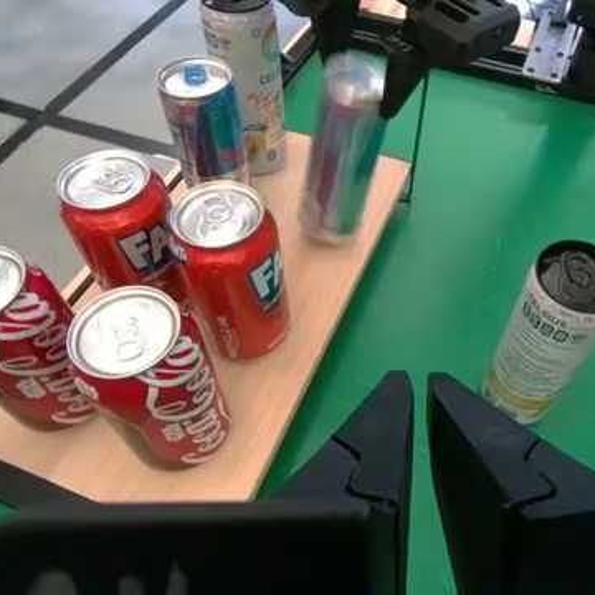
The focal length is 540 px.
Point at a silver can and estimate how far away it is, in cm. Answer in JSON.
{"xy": [351, 126], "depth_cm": 36.3}
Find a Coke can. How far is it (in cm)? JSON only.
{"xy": [144, 377], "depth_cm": 25.1}
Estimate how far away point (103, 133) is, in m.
1.863
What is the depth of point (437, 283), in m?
0.504
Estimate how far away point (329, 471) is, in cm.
6.5
